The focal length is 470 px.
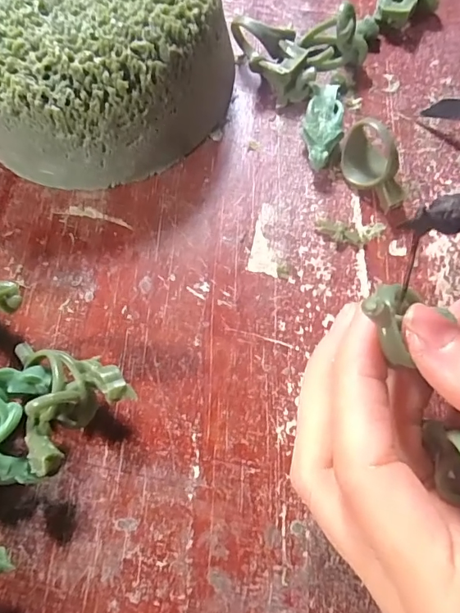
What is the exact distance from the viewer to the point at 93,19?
15.4 centimetres

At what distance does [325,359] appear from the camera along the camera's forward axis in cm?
12.9

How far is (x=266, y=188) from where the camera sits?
185 mm

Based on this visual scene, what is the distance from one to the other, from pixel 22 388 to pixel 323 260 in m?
0.115

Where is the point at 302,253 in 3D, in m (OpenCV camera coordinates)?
(0.027, -0.020, 0.176)

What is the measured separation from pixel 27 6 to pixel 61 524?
174 mm

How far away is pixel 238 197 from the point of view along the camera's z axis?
18.5 cm

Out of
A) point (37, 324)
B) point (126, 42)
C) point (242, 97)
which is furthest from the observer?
point (242, 97)

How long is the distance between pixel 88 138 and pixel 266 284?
0.082 metres

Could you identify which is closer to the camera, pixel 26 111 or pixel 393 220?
pixel 26 111

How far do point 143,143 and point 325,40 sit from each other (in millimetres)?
96

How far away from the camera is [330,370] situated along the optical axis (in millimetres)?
127

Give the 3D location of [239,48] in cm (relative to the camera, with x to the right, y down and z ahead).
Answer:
(0.4, -11.3, 20.3)

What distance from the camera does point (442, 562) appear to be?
9.4 cm

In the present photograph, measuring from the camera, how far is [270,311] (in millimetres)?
170

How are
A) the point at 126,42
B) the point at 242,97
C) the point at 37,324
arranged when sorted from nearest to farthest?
the point at 126,42 → the point at 37,324 → the point at 242,97

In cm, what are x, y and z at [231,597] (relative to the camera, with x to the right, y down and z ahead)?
(0.1, 8.9, 14.4)

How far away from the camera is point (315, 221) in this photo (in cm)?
18.0

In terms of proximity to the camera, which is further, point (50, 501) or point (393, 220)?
point (393, 220)

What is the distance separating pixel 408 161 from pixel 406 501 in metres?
0.137

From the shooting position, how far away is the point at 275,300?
171 millimetres

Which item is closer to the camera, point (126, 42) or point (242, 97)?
point (126, 42)

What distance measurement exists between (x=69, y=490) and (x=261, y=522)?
2.51 inches
